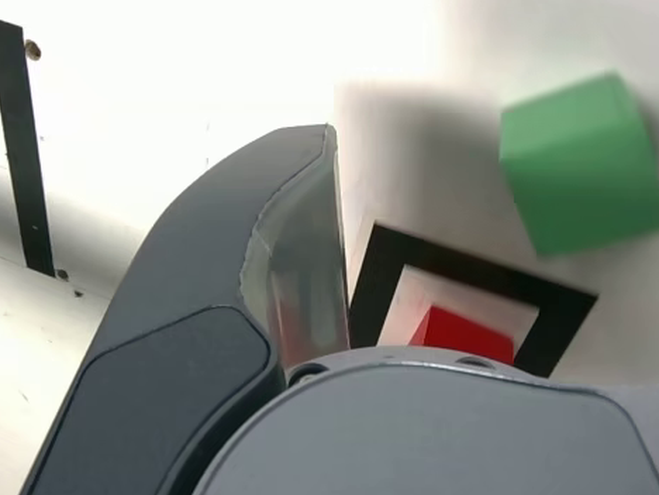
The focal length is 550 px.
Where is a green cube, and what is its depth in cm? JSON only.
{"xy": [576, 148], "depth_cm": 15.7}
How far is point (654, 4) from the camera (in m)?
0.17
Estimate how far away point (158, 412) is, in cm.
6.4
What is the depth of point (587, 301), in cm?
22.7
